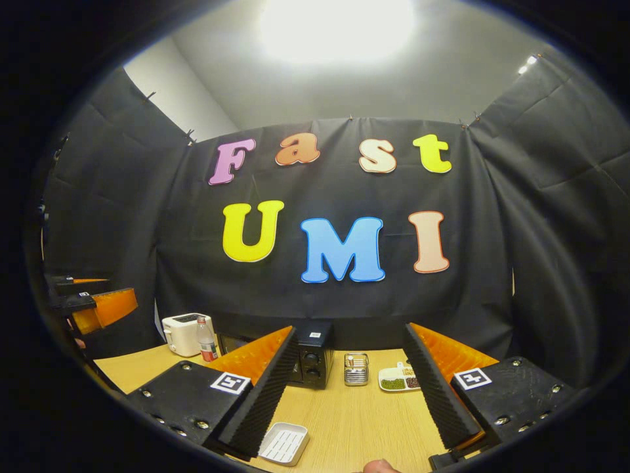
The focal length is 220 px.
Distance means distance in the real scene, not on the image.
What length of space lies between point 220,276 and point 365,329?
27.84 inches

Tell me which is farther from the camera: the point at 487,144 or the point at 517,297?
the point at 487,144

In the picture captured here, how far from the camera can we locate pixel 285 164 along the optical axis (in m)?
1.005

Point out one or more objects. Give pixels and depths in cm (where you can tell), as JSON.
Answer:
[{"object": "small white plate", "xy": [398, 380], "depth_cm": 43.4}, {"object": "metal holder", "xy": [356, 369], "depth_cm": 50.2}, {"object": "small bottle", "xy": [207, 348], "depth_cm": 53.9}, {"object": "ribbed white tray", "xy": [284, 443]}, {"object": "oven", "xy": [312, 359], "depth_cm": 45.6}, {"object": "white toaster", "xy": [184, 333], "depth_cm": 59.0}]

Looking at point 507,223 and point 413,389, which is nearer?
point 413,389

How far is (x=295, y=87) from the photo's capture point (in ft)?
4.930

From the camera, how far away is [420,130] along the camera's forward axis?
37.87 inches

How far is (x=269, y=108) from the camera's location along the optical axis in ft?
6.006

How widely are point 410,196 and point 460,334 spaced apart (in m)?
0.738

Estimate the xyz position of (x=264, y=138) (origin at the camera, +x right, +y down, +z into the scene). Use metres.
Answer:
(-0.315, -0.639, 1.092)

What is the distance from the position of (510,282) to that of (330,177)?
1.015 metres

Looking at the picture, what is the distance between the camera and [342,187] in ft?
3.040

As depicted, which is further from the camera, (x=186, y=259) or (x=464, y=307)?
(x=186, y=259)

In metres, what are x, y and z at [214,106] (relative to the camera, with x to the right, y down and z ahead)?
(-1.133, -1.550, 1.653)

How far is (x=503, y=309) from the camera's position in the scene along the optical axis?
58.8 cm

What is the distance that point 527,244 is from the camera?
0.524m

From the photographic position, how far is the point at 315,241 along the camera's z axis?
2.900 feet

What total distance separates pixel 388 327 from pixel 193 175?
138.9 cm
